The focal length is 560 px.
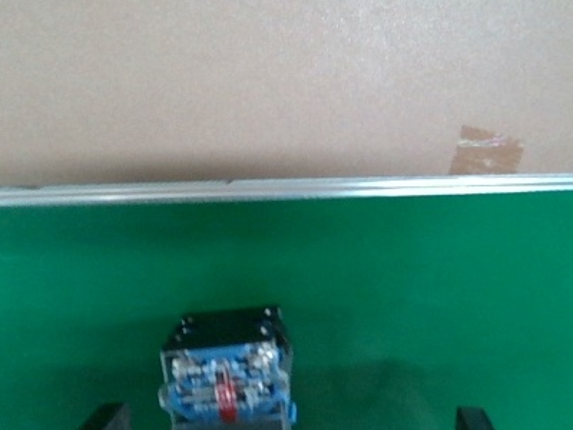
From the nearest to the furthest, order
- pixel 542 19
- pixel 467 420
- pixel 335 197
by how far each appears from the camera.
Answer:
pixel 467 420 → pixel 335 197 → pixel 542 19

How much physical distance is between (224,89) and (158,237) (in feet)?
0.271

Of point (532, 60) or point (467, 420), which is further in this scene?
point (532, 60)

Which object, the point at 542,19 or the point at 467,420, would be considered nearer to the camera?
the point at 467,420

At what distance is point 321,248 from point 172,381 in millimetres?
61

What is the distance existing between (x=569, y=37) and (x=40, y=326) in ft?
0.757

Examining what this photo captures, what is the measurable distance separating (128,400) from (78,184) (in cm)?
10.0

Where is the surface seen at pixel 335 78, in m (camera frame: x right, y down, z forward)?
(0.021, -0.057, 0.232)

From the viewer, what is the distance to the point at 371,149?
0.780 feet

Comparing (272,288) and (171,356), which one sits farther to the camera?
(272,288)

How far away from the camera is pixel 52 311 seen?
186mm

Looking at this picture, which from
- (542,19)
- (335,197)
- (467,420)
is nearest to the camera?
(467,420)

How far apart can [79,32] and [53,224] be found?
0.094 meters

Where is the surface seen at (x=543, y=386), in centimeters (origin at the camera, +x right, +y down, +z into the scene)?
(9.0, 6.0, 18.6)

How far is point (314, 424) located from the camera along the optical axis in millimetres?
192

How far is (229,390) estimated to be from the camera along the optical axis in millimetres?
148

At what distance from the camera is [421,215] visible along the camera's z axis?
0.175 metres

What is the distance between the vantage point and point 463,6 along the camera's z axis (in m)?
0.223

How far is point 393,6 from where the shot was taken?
224mm

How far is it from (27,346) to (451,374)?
5.60 inches

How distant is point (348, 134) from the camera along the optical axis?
0.777 ft

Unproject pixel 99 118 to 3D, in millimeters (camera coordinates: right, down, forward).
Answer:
(-78, -40, 239)

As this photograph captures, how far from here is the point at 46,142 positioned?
0.795 ft
